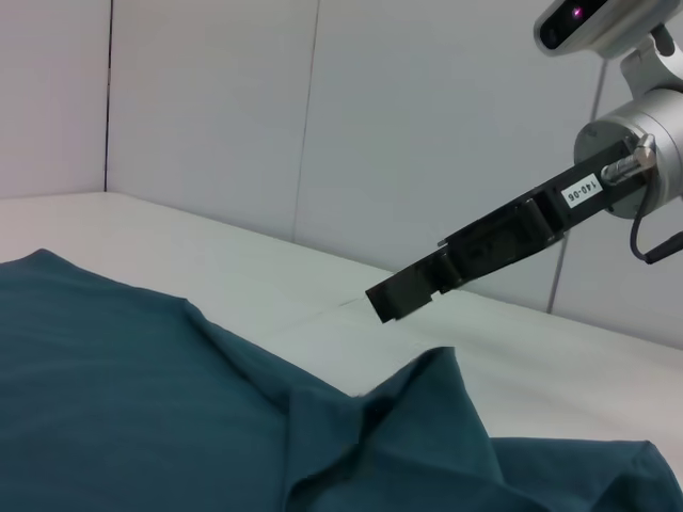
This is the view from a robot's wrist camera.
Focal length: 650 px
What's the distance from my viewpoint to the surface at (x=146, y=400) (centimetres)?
It's roughly 45.0 centimeters from the lens.
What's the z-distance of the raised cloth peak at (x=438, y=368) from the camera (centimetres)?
It's 49.1 centimeters away.
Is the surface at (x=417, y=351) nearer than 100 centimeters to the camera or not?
Yep
